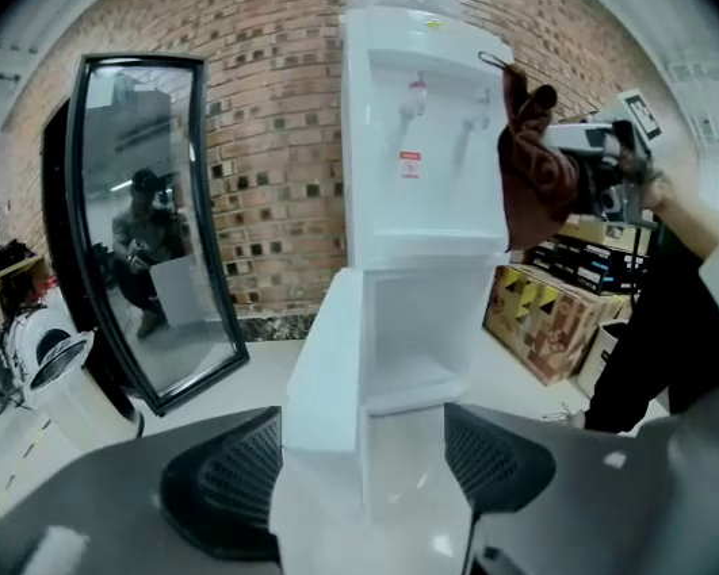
1. Checking: how far is the spot at (462, 130) from the spot at (253, 303)?
[A] 33.3 inches
[B] 20.2 inches
A
2. Checking: how far is the spot at (306, 325) from the spot at (260, 199)?
[A] 20.0 inches
[B] 30.3 inches
[C] 46.0 inches
[D] 13.2 inches
A
3. Checking: how far is the spot at (433, 407) from the spot at (253, 241)?
[A] 16.2 inches
[B] 31.5 inches
B
4. I want to know how far the spot at (462, 130) is from the camera.
[A] 11.1 inches
[B] 17.2 inches
A
5. the spot at (253, 303) further from lens than the spot at (433, 407)
[A] No
[B] Yes
B
6. How far away does the spot at (253, 241) sit from the point where this was shot?
[A] 16.9 inches
[B] 44.1 inches
[C] 27.3 inches
C
7. What's the distance from my viewpoint to the spot at (260, 199)?
[A] 25.3 inches
[B] 48.8 inches
A
8. depth of the spot at (423, 451)
[A] 14.5 inches
[B] 20.7 inches
A
